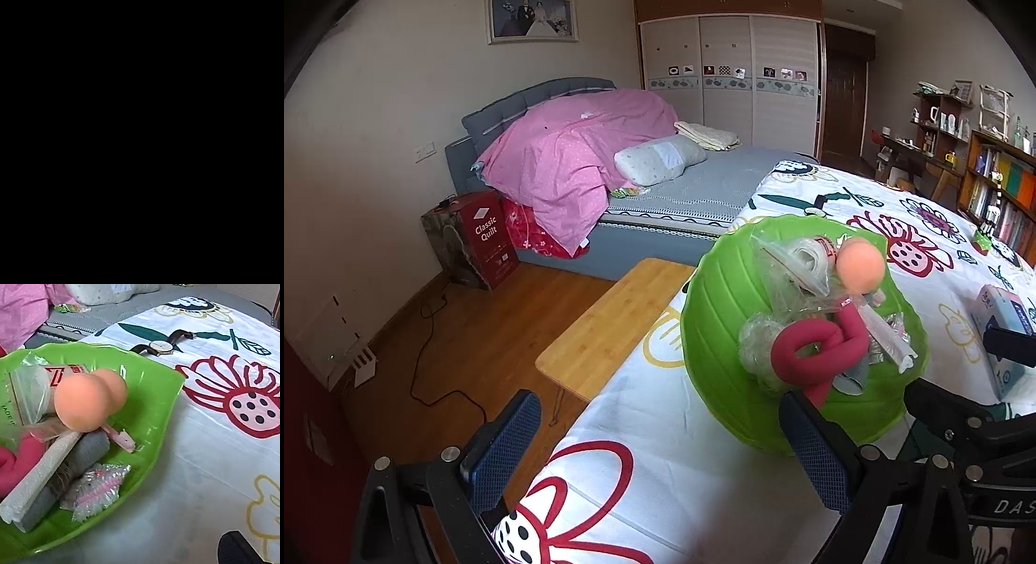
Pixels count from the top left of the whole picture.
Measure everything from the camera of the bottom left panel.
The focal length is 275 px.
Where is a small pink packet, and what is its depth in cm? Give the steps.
Location: (101, 488)
Edge pixels: (72, 512), (123, 465)
Span in the image = sqrt((123 - 72)^2 + (512 - 465)^2) = 69 px
Real span: about 4.2 cm
Distance = focal length * real span / span in the image = 275 * 4.2 / 69 = 16.7 cm
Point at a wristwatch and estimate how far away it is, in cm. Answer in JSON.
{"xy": [161, 346], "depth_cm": 32.8}
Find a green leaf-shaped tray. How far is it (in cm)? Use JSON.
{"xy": [145, 399], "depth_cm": 22.3}
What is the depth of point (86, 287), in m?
1.24
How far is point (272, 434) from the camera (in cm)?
23.7
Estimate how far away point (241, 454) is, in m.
0.22
